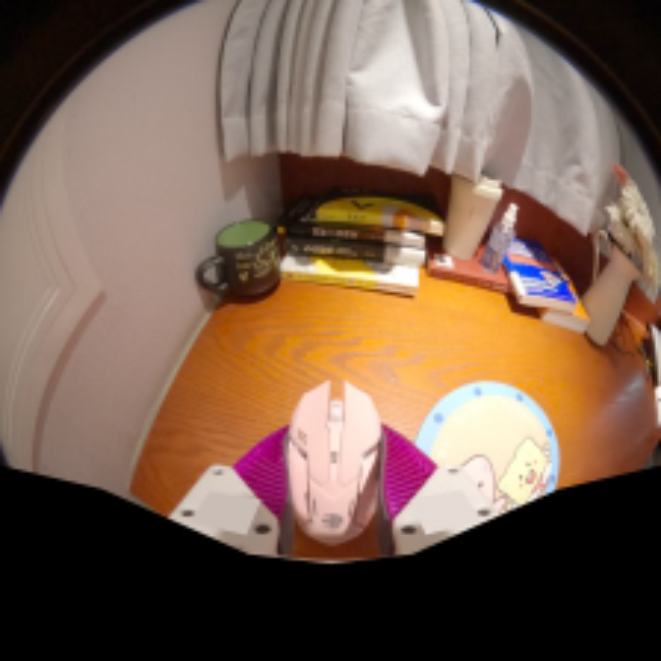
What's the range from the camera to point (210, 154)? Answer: It's about 10.0 inches away.
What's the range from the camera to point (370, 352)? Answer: It's about 12.3 inches away.
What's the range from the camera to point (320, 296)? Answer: It's about 14.9 inches away.
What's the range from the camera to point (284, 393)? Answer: It's about 10.9 inches away.
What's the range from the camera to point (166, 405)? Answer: It's about 10.2 inches away.
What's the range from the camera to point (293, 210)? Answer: It's about 16.7 inches away.
